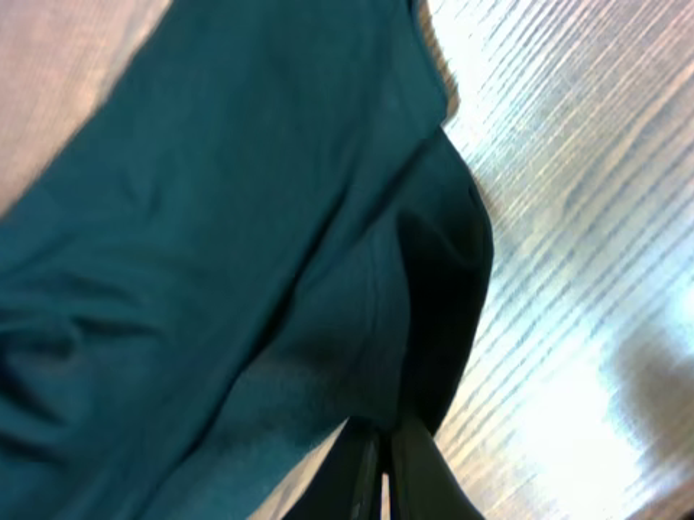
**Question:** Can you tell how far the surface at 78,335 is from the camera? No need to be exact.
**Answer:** 0.35m

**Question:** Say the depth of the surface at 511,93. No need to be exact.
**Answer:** 0.25m

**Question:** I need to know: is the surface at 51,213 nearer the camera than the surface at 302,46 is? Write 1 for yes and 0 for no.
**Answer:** 0

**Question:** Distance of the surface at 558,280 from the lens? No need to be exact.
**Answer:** 0.27m

